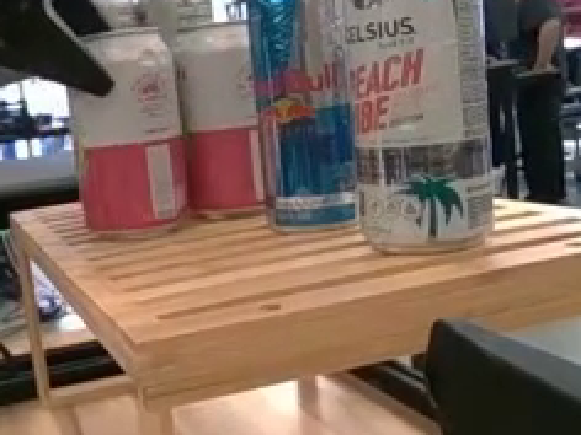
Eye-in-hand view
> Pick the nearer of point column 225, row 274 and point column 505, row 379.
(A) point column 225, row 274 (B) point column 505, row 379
B
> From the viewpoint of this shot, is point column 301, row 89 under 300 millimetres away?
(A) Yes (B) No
B
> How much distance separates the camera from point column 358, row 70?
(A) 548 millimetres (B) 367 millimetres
B
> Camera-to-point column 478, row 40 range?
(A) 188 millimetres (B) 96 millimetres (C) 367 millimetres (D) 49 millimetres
C
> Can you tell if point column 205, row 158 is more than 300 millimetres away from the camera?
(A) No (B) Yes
B
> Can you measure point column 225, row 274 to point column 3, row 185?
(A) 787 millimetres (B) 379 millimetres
A
